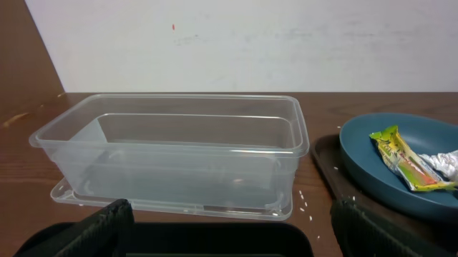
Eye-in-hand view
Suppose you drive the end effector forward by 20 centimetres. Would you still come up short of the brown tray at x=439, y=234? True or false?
False

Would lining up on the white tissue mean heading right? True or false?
True

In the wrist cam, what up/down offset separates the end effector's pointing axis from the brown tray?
Nudge it 14.3 centimetres down.

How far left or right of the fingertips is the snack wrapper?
Something like 24.3 centimetres to the right.

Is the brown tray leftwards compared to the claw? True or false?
False

